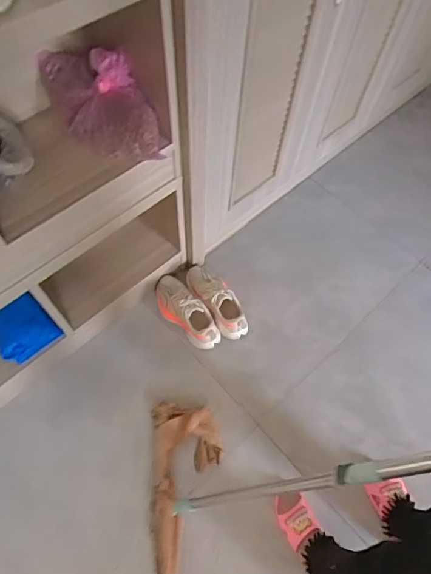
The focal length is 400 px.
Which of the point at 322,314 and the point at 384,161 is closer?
the point at 322,314

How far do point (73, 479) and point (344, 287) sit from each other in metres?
0.995

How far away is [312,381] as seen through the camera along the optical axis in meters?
1.190

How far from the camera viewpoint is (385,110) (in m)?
1.633

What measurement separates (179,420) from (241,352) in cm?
27.0

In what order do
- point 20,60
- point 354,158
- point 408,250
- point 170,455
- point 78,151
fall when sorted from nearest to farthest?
point 20,60 < point 78,151 < point 170,455 < point 408,250 < point 354,158

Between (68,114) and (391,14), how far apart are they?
0.905 metres

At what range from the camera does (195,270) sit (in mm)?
1297

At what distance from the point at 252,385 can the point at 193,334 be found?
9.01 inches

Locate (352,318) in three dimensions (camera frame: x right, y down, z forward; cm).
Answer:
(44.6, 10.3, 129.6)

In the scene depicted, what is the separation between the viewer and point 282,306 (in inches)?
50.66

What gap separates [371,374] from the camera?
3.906ft

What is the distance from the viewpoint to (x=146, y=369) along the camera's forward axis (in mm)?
1147

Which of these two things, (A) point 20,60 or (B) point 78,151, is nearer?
(A) point 20,60

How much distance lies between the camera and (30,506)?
1.029 meters

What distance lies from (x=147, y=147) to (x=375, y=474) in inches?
26.92

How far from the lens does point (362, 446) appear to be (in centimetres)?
111.1

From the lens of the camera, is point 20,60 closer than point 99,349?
Yes

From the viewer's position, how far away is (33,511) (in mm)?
1027

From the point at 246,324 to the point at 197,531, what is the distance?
0.547m

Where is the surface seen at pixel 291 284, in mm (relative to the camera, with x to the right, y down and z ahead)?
(249, -7, 1318)

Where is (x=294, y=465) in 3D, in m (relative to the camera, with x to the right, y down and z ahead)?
(0.214, 0.485, 1.087)

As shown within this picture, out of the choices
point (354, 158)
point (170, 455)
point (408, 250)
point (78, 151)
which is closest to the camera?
point (78, 151)
